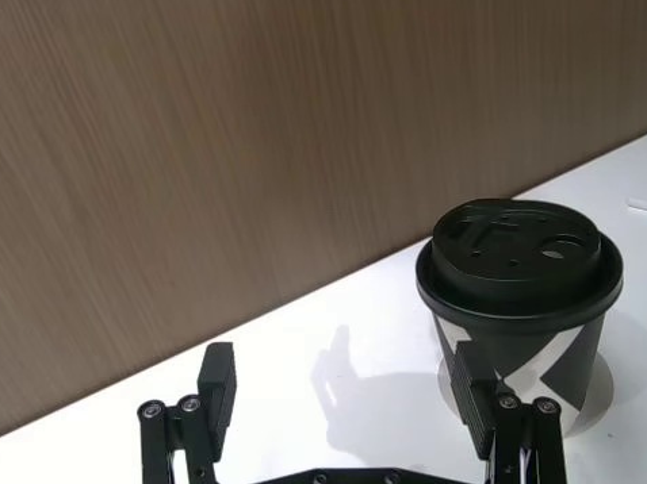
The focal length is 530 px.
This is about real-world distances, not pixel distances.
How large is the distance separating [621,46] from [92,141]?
1.504 feet

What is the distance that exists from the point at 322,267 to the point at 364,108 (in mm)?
126

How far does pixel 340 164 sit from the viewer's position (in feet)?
1.308

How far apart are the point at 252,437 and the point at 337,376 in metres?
0.065

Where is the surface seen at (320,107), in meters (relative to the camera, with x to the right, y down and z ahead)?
(-0.002, -0.094, 0.374)

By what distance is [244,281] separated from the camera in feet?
1.304

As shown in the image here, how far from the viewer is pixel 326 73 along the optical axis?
367 mm

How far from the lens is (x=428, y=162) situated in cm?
43.6

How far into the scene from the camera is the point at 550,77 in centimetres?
46.1

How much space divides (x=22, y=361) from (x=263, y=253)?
17.5 cm

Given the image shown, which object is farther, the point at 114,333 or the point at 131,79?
the point at 114,333

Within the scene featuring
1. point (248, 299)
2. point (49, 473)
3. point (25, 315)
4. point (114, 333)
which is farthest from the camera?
point (248, 299)

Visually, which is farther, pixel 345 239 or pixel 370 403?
pixel 345 239

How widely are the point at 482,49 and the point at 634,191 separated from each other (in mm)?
171

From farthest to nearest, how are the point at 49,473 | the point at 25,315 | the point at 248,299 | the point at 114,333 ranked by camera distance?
the point at 248,299
the point at 114,333
the point at 25,315
the point at 49,473

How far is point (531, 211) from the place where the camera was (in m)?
0.237

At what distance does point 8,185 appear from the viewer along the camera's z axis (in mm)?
304

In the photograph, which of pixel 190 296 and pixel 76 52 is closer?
pixel 76 52

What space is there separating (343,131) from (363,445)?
0.715ft

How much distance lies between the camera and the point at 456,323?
21.3 cm

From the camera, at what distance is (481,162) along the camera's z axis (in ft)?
1.516

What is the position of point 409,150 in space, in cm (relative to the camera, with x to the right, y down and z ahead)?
(6.8, -7.2, 42.3)

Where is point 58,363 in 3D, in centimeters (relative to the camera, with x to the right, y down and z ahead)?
(-17.8, 8.1, 35.5)
